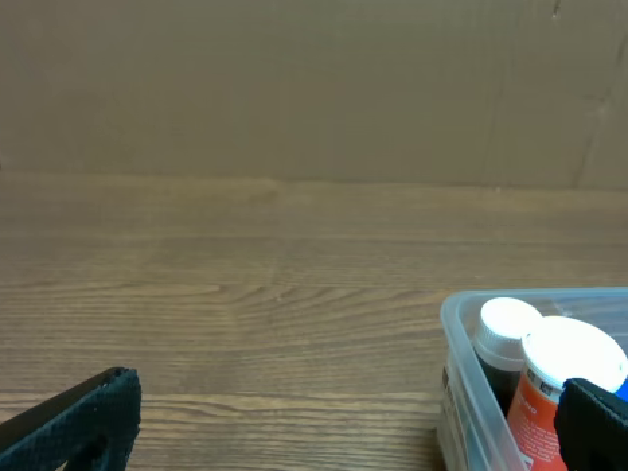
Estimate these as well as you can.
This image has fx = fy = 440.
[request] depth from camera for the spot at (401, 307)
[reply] About 15.0 inches
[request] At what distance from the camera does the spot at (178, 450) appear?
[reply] About 10.4 inches
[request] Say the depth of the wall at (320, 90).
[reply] About 22.2 inches
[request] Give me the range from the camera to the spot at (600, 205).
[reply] About 22.5 inches
